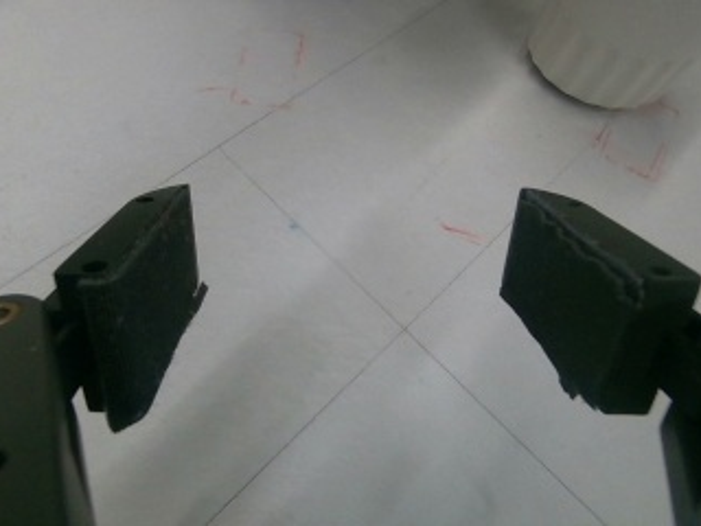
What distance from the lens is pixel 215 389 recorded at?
131 mm

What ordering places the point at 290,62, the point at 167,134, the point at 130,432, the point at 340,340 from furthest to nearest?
the point at 290,62
the point at 167,134
the point at 340,340
the point at 130,432

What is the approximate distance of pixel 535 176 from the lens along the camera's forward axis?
182mm

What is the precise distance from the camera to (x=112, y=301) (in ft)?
0.234

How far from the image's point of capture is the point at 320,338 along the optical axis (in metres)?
0.142

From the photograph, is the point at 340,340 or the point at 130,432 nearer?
the point at 130,432

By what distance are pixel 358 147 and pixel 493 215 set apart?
54mm

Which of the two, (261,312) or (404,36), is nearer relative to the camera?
(261,312)

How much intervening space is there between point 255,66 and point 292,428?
0.453 ft

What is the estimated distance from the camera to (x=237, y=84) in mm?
181

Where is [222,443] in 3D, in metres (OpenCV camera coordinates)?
(-0.034, 0.048, 0.125)

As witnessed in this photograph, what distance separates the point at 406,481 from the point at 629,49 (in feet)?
0.530

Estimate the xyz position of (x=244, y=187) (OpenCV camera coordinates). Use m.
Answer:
(-0.037, -0.026, 0.161)

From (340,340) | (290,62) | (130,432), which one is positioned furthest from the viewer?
(290,62)

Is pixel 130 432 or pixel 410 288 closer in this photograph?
pixel 130 432

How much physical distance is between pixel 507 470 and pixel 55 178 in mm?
166

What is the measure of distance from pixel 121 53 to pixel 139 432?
0.145m

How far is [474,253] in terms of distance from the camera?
16.3 centimetres

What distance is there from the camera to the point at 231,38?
19.1 cm

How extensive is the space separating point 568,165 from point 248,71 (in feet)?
0.424

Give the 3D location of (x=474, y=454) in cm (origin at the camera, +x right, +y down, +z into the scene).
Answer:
(3.4, 5.3, 13.3)

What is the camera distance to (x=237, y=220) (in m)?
0.155

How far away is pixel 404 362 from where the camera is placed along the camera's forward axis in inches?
5.59
